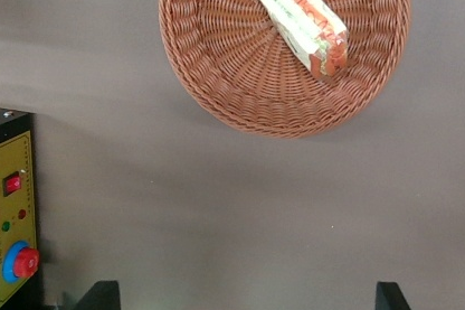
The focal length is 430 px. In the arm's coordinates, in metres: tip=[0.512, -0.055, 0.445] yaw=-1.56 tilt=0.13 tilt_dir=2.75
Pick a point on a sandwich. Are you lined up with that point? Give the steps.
Sandwich: at (300, 18)
Spot straight below the gripper: (289, 96)
Error right in the image ≈ 0.015 m
Error up in the image ≈ 0.099 m
Image right, in the arm's axes = (cos(yaw), sin(yaw)) = (cos(-1.56), sin(-1.56)) = (0.011, -1.000)
Image up, in the arm's axes = (-sin(yaw), cos(yaw)) = (1.000, 0.011)
Move = error right * image right + error up * image up = 0.015 * (0.011, -1.000) + 0.099 * (1.000, 0.011) = (0.099, -0.014) m
Target = tip + move = (0.512, -0.055) + (0.099, -0.014) = (0.611, -0.069) m
Distance to move = sqrt(0.099^2 + (-0.014)^2) = 0.100 m
Lined up (within 0.02 m)? 0.100 >= 0.02, so no
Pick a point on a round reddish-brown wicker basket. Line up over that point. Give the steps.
Round reddish-brown wicker basket: at (214, 43)
Spot straight below the gripper: (289, 96)
Error right in the image ≈ -0.097 m
Error up in the image ≈ 0.070 m
Image right, in the arm's axes = (cos(yaw), sin(yaw)) = (cos(-1.56), sin(-1.56)) = (0.011, -1.000)
Image up, in the arm's axes = (-sin(yaw), cos(yaw)) = (1.000, 0.011)
Move = error right * image right + error up * image up = -0.097 * (0.011, -1.000) + 0.070 * (1.000, 0.011) = (0.069, 0.098) m
Target = tip + move = (0.512, -0.055) + (0.069, 0.098) = (0.581, 0.043) m
Distance to move = sqrt(0.069^2 + 0.098^2) = 0.120 m
Lined up already (within 0.02 m)? 0.120 >= 0.02, so no
